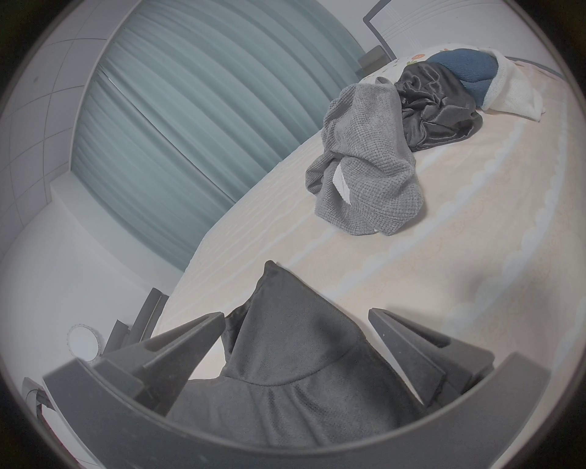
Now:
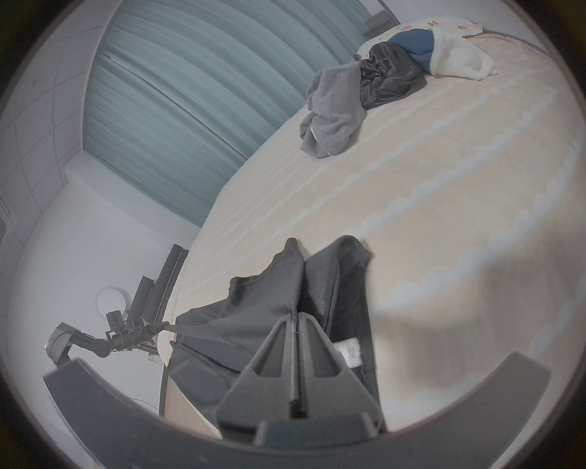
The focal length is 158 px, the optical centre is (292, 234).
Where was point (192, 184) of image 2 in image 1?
[175, 225]
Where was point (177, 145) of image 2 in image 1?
[162, 182]
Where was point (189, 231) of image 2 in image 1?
[170, 275]
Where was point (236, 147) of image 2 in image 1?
[225, 189]
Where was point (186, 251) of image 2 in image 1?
[166, 296]
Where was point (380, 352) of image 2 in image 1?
out of view
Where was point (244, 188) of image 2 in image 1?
[227, 247]
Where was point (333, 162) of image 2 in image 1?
[392, 252]
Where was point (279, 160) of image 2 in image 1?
[274, 218]
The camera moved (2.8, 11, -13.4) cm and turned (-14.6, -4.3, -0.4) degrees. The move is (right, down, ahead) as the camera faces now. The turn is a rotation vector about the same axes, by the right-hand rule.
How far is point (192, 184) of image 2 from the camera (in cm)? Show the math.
Same point in image 1: (175, 225)
Lens distortion: too large to triangulate
Depth ≈ 176.7 cm
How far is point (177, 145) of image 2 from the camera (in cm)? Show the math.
Same point in image 1: (162, 182)
Lens distortion: too large to triangulate
Depth ≈ 135.2 cm
